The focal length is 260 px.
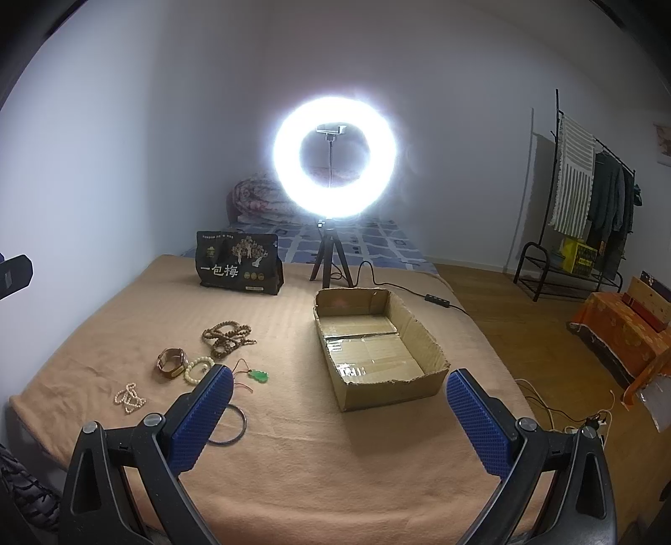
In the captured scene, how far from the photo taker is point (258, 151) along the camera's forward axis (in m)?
1.558

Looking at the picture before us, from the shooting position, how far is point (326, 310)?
0.549 meters

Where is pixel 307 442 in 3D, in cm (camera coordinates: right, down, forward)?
(-3.9, 19.6, 29.2)

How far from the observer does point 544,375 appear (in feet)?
2.777

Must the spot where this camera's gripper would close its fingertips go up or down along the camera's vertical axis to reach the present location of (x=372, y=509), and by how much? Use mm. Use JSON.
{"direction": "down", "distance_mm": 210}

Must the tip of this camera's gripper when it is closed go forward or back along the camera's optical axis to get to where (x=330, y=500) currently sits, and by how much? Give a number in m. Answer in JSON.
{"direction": "forward", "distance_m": 0.091}

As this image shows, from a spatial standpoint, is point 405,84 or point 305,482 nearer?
point 305,482

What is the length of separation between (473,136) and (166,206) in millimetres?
2029

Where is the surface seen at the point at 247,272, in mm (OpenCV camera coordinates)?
(-225, -46, 621)

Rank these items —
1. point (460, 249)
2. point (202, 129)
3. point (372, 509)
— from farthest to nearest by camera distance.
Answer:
point (460, 249) > point (202, 129) > point (372, 509)

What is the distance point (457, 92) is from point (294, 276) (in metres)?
1.884

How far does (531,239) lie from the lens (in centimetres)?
187.5

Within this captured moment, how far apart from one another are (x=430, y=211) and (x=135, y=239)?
1854 mm

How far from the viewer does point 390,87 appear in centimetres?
137.1

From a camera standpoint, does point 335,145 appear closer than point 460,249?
Yes

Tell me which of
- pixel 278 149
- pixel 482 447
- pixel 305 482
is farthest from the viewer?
pixel 278 149

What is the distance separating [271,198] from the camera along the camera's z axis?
1.302 m

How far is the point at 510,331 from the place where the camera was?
1170 millimetres

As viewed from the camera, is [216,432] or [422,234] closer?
[216,432]

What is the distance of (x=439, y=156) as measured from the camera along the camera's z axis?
1610mm

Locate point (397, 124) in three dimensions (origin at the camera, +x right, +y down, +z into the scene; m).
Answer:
(0.425, -1.172, 1.509)

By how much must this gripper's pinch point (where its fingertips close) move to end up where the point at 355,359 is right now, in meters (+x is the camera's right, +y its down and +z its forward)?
(0.030, 0.083, 0.310)

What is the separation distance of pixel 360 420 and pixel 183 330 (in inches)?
15.26

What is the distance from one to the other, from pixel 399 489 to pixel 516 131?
2437 millimetres

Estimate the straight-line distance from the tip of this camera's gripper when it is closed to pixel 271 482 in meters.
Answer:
0.228

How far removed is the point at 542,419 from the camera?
2.078ft

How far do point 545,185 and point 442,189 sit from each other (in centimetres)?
113.0
